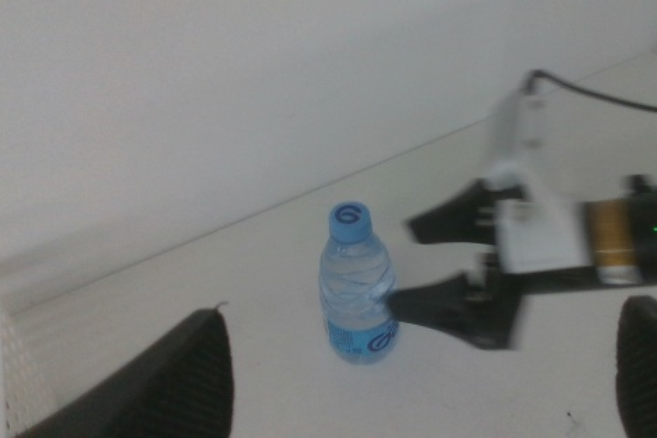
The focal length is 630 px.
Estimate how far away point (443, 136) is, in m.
0.79
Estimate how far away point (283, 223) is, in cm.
69.2
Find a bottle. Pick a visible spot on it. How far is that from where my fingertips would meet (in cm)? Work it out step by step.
Where the fingertips would meet: at (429, 341), depth ~ 11.9 cm
Bottle: at (357, 279), depth ~ 48.4 cm
Forward = object depth - fingertip depth = 48.4 - 11.9 = 36.5 cm
Right of the fingertips ~ -4.4 cm
Down from the fingertips ~ 4.0 cm
Straight-line distance = sqrt(forward**2 + right**2 + down**2) = sqrt(36.5**2 + (-4.4)**2 + 4.0**2) = 37.0 cm
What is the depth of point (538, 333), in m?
0.58
